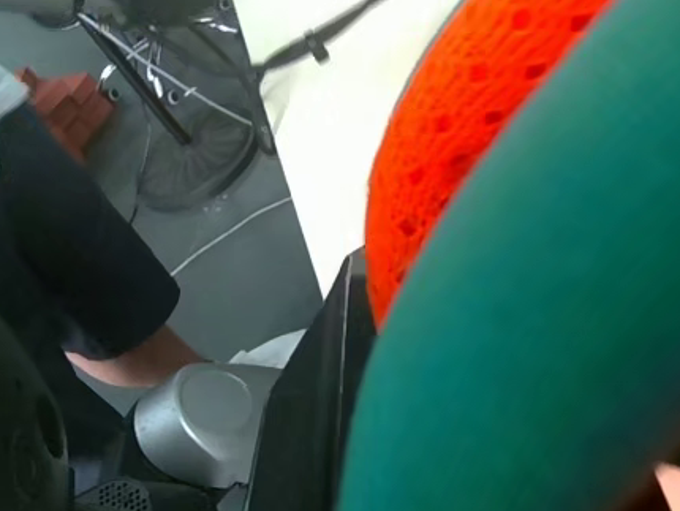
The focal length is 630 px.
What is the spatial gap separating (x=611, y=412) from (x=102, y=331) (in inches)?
31.72

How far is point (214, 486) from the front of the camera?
1.415 feet

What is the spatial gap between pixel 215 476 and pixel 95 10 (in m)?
0.295

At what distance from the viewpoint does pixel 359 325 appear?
0.077m

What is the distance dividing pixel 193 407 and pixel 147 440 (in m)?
0.037

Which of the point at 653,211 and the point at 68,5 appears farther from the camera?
the point at 68,5

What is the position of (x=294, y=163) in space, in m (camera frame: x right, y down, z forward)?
(-0.026, -0.054, 0.363)

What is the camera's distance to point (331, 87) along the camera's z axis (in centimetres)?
39.0

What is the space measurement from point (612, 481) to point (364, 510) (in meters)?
0.023

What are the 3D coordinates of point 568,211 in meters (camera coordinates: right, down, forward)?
(0.018, -0.004, 0.049)

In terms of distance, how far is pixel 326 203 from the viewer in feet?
1.097

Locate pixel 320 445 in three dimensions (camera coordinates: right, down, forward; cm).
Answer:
(-0.2, 2.0, 6.9)

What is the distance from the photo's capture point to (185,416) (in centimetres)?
42.8

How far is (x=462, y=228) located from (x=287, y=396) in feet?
0.108

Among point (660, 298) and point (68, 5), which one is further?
point (68, 5)

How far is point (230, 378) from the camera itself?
0.454 meters

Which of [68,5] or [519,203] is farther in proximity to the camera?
[68,5]

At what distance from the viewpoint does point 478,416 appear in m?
0.052

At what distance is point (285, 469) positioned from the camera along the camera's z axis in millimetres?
69

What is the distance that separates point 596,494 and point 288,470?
0.032 meters

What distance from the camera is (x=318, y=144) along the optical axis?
14.42 inches
